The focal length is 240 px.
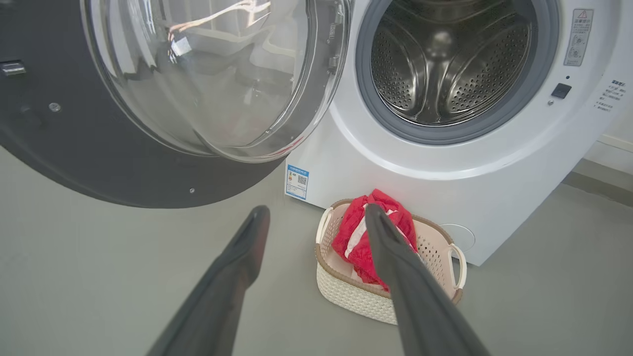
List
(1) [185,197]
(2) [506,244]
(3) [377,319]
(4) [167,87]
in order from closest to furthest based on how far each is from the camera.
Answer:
1. (4) [167,87]
2. (1) [185,197]
3. (3) [377,319]
4. (2) [506,244]

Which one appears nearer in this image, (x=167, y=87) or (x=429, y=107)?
(x=167, y=87)

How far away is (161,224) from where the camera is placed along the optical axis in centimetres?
62.3

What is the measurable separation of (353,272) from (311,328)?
14.0 centimetres

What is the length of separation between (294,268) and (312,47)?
472 mm

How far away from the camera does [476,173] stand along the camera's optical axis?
498mm

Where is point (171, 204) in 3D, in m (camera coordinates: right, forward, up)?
(-0.197, 0.322, -0.045)

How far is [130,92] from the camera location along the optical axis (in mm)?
217

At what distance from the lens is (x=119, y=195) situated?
0.256 metres

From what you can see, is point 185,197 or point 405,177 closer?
point 185,197

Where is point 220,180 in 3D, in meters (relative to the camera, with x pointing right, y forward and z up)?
(-0.151, 0.375, -0.014)

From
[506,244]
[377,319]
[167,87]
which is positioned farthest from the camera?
[506,244]

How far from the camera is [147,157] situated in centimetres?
26.3

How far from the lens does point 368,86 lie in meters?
0.506

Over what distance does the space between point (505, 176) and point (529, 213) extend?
10.7 centimetres

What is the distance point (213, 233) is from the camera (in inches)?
24.51

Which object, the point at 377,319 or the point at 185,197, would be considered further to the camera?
the point at 377,319

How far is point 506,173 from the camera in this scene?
473mm

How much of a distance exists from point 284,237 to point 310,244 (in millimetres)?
73

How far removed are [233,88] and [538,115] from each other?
0.516m

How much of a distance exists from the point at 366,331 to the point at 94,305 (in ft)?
1.777

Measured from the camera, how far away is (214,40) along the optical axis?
26.0 cm

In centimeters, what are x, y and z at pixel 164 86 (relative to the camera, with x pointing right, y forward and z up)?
(-15.3, 23.6, 8.5)
